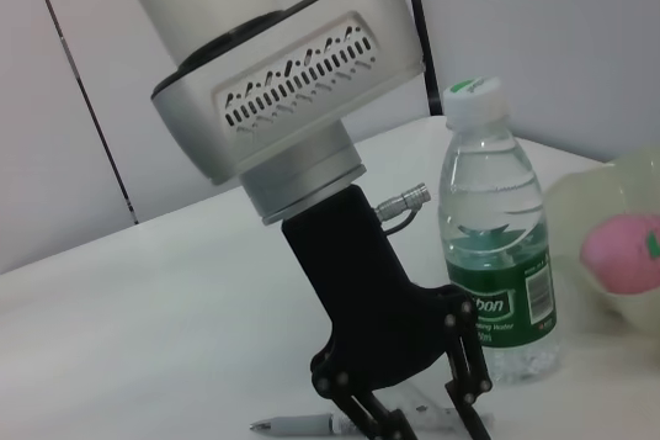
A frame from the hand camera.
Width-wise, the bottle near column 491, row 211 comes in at 5.8 centimeters.
